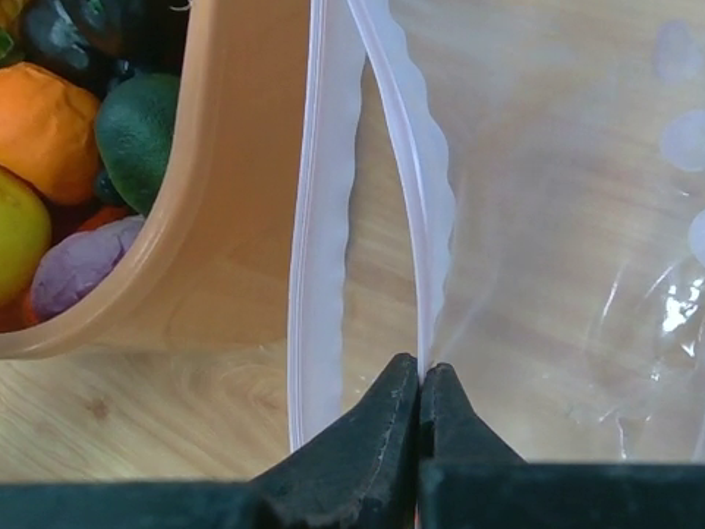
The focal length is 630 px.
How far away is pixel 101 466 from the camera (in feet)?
1.39

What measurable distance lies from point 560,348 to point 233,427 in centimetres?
20.0

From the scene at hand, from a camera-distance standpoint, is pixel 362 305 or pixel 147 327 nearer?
pixel 147 327

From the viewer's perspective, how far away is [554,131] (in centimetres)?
34.1

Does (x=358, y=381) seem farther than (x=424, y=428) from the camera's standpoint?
Yes

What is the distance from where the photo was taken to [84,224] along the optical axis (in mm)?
363

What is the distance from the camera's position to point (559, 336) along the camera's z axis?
316 mm

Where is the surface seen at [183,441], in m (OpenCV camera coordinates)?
(-0.102, 0.110, 0.400)

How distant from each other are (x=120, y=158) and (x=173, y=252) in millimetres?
52

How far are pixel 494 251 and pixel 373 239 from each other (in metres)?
0.07

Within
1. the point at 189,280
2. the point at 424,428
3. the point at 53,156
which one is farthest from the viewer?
the point at 53,156

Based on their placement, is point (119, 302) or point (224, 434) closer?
point (119, 302)

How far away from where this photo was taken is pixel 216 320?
29.5 cm

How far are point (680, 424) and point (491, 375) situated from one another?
3.83 inches

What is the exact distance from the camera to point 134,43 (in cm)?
30.9

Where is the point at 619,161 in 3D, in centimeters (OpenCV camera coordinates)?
(14.3, -5.5, 32.2)

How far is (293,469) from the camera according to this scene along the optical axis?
0.08 m

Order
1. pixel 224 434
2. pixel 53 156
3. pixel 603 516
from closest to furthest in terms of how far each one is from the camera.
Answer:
pixel 603 516 < pixel 53 156 < pixel 224 434

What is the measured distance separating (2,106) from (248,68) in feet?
0.49

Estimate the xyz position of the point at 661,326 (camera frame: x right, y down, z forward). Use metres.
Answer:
(0.155, 0.031, 0.295)

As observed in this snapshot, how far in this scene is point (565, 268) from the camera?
1.057 feet

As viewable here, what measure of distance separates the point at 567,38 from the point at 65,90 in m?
0.27

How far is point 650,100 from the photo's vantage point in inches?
12.68
